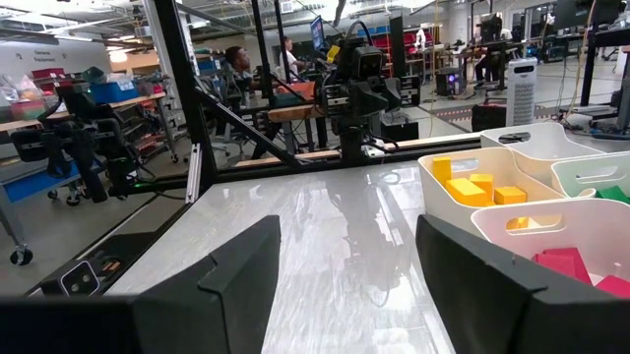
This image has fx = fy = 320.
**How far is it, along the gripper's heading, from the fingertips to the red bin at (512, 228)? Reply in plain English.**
Around 20.1 centimeters forward.

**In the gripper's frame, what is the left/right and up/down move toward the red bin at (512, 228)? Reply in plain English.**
The gripper should go 19.7 centimeters right and 11.4 centimeters down.

